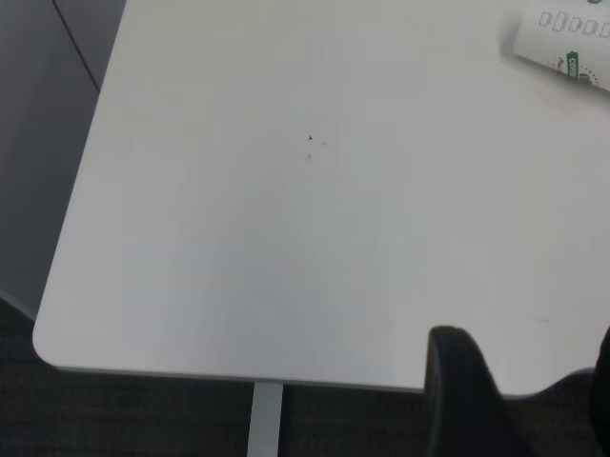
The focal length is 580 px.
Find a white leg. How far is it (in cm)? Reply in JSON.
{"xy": [265, 414], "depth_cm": 123.8}
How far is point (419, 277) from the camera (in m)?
0.500
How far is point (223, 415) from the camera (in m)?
1.256
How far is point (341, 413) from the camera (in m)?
1.250
